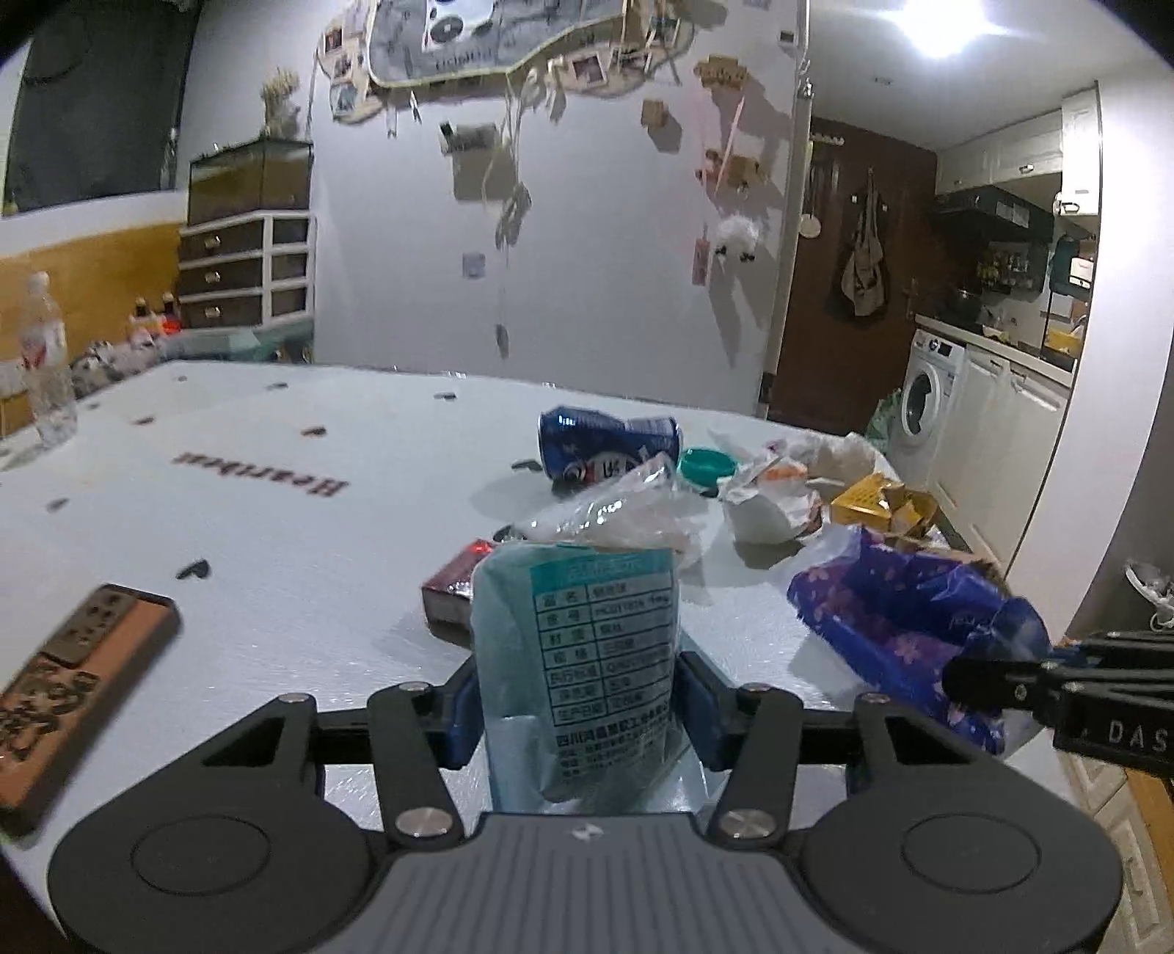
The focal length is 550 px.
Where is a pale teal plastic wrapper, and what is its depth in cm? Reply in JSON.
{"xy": [577, 641], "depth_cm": 11.8}
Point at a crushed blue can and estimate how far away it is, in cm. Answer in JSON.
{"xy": [585, 445], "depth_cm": 39.8}
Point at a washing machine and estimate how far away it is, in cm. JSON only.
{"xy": [935, 372], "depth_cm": 219.3}
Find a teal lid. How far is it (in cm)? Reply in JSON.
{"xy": [698, 468], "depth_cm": 45.2}
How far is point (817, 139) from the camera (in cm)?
218.8
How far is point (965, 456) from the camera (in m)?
1.918
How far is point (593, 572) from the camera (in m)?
0.119
